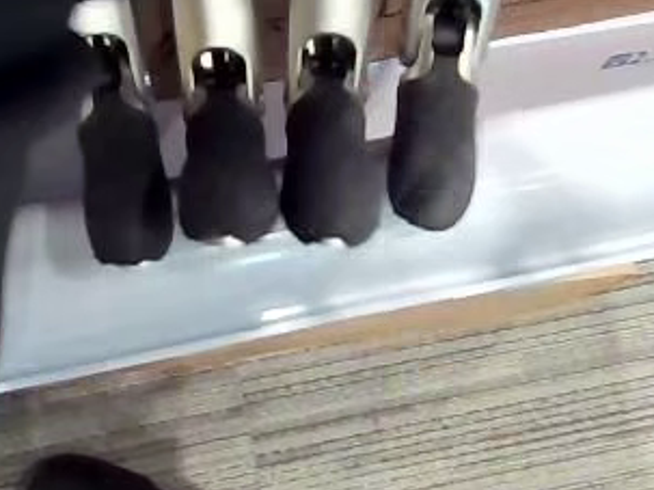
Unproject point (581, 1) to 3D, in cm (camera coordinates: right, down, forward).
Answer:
(5.2, -5.1, 14.9)

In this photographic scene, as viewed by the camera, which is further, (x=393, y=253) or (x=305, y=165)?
(x=393, y=253)

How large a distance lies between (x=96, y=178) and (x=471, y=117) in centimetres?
5.9

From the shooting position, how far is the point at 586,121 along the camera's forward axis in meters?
0.141

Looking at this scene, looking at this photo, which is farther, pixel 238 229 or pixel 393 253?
pixel 393 253

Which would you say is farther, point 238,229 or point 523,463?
point 523,463

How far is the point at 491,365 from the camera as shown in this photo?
59.5 centimetres

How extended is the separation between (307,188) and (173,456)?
491mm

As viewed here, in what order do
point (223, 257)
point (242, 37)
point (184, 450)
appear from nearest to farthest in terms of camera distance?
point (242, 37), point (223, 257), point (184, 450)

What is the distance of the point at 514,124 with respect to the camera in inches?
5.50

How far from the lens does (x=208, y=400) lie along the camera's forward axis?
1.835ft

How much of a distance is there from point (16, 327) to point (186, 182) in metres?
0.058

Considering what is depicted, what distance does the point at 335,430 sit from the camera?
569 millimetres

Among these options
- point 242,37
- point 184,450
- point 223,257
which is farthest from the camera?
point 184,450

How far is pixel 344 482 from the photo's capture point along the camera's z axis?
563 mm

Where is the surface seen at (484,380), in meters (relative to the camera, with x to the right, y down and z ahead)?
(0.124, 0.109, 0.592)

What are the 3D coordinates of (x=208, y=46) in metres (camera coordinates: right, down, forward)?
(-0.017, -0.029, 0.097)

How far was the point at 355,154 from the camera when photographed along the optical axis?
10.8 cm

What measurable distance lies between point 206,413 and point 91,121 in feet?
1.605

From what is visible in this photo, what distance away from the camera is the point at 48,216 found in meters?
0.127

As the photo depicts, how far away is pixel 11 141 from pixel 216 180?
0.161 ft

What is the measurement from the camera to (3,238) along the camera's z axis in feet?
0.214
